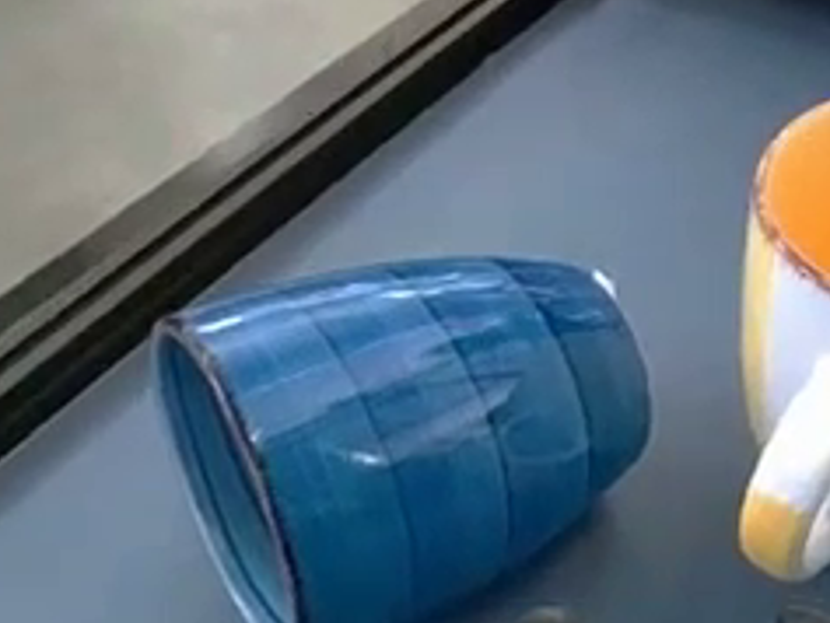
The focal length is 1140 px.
Prompt: Depth to the blue mug near (404, 400), please. Give it in cm.
Response: 23.7 cm.

Prompt: Quick one: is the blue mug near (404, 400) under 10 cm wide? Reply YES or NO.
Response: YES.

Prompt: The blue mug near (404, 400) length? Give it in cm.
Response: 11.5 cm.

